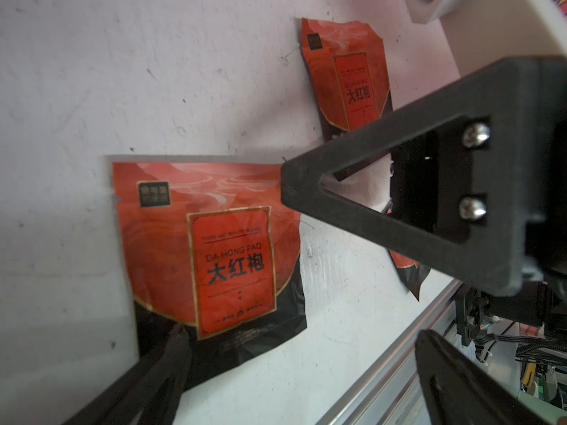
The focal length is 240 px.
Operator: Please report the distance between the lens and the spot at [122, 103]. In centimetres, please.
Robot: 8.8 centimetres
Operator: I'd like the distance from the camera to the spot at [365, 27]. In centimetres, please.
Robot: 15.7 centimetres
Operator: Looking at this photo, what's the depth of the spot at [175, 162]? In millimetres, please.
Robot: 98 millimetres
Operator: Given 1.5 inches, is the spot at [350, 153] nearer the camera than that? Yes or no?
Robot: no
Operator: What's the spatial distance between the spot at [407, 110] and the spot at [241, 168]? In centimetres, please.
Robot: 7.1 centimetres
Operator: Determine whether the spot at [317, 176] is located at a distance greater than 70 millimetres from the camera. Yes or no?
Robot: yes
